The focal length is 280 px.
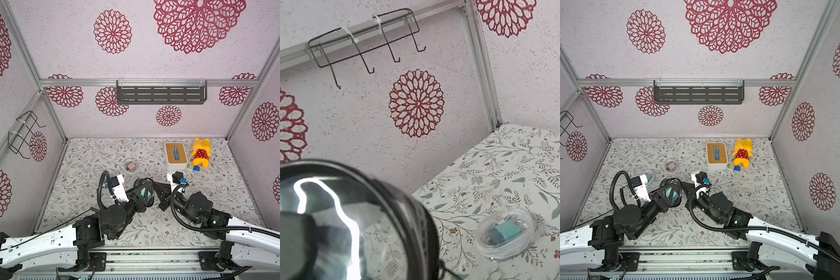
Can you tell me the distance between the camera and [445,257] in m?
0.513

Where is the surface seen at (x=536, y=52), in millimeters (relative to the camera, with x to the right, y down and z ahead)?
(305, -212, 695)

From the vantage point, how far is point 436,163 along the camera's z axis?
84.6 cm

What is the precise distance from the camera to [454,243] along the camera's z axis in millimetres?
530

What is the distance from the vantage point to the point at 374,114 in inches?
28.64

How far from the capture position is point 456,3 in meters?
0.768

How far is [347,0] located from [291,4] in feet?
0.354

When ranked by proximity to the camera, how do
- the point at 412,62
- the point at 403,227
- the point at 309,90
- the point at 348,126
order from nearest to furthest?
the point at 403,227
the point at 309,90
the point at 348,126
the point at 412,62

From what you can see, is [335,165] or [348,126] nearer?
[335,165]

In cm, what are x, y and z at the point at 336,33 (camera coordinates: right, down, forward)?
(-16.1, -20.3, 63.5)

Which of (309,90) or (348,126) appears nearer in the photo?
(309,90)

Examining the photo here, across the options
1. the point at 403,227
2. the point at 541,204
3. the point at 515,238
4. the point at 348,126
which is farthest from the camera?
the point at 348,126

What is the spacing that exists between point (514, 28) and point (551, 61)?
0.434ft

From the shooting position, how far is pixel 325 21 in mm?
640

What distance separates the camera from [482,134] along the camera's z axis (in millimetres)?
925

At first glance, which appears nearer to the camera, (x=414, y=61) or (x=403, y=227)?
(x=403, y=227)

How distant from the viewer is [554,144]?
0.676 m

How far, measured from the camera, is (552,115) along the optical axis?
0.737 m

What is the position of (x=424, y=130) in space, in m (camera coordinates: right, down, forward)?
(0.021, -0.024, 0.807)

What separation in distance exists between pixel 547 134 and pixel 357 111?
49.3cm

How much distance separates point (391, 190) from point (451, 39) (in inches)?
30.37

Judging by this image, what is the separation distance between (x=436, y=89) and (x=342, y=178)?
73.1 centimetres

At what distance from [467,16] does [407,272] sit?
826 mm
